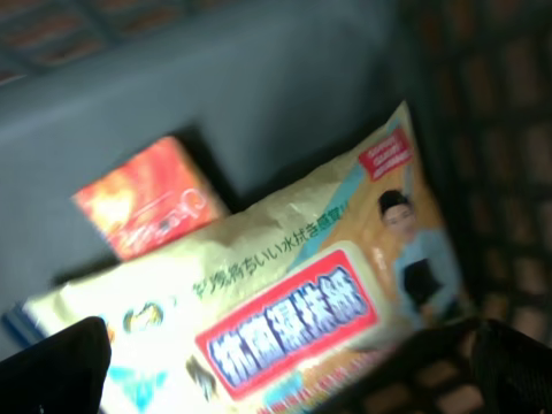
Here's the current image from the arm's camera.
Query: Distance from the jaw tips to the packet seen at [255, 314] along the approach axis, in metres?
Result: About 0.067 metres.
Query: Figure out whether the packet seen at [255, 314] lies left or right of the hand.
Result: Left.
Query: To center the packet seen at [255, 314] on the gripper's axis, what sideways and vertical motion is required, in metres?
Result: Left by 0.015 metres, down by 0.052 metres.
